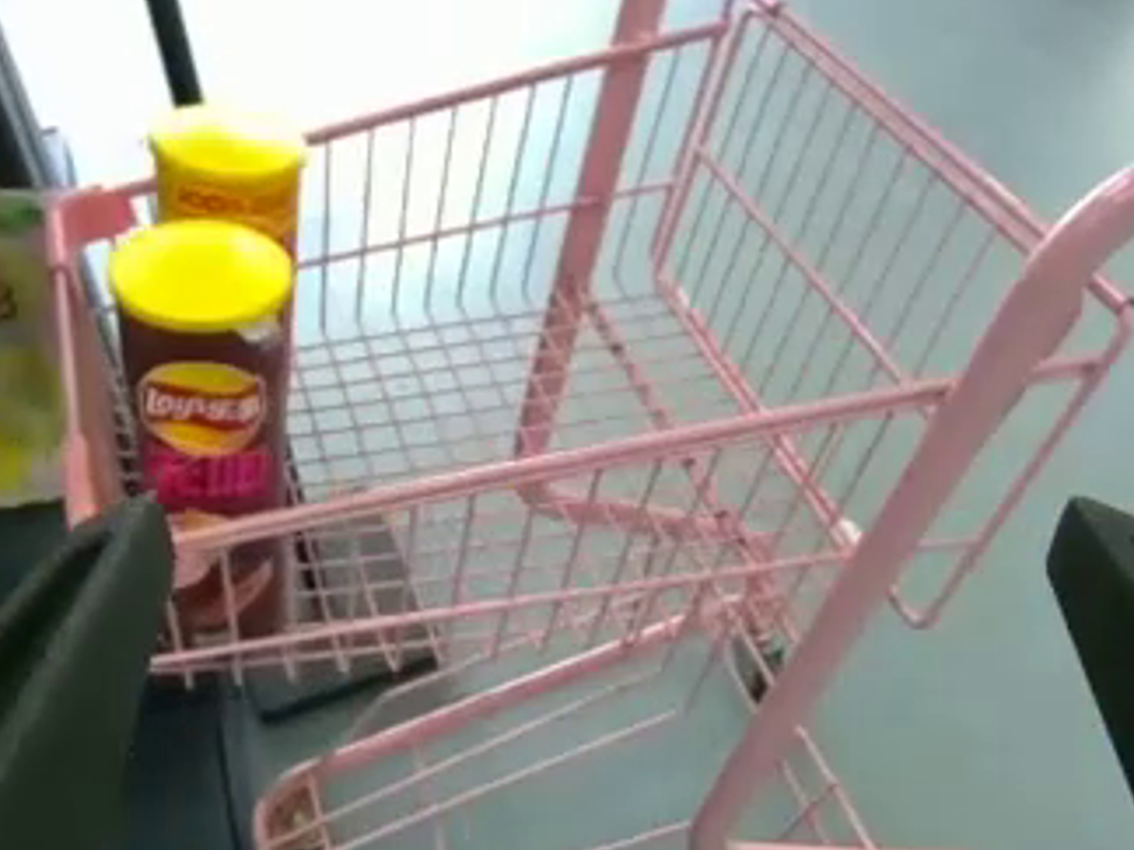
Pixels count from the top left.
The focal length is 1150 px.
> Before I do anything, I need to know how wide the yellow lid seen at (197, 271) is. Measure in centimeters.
6.8
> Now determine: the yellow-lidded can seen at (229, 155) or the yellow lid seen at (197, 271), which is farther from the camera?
yellow-lidded can
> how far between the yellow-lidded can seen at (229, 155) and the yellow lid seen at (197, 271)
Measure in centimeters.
10.3
